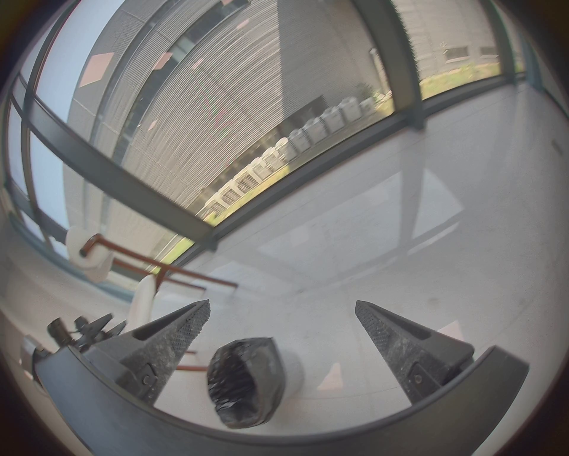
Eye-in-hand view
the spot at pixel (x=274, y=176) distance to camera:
872mm
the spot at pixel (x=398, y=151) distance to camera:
568mm
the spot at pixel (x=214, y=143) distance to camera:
683mm
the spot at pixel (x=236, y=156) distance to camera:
759mm
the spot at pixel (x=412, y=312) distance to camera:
327mm
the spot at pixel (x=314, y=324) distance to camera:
483mm
